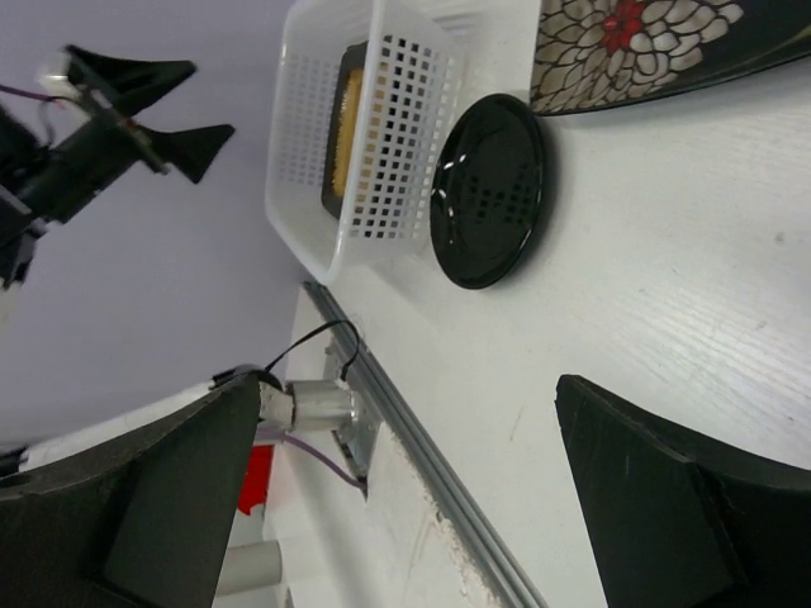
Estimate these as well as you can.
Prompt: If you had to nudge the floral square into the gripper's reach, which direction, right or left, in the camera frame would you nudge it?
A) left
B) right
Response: A

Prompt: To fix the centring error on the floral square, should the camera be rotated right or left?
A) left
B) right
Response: B

